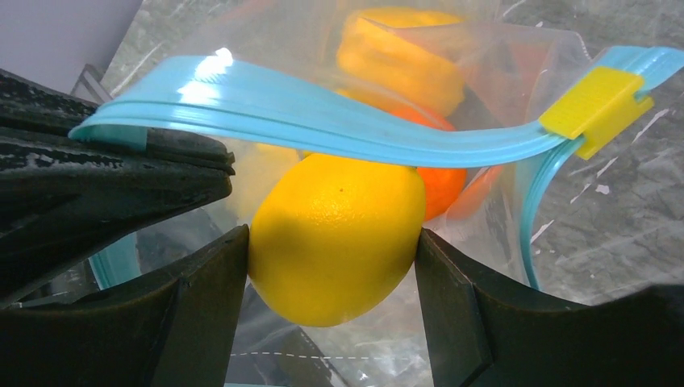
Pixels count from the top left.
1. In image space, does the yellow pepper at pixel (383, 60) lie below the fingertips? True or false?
false
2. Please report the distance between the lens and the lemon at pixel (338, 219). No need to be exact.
~0.12 metres
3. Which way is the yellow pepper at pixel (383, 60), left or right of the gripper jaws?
right
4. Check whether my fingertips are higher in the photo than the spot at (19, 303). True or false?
true
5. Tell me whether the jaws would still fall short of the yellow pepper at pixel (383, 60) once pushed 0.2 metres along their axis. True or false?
false
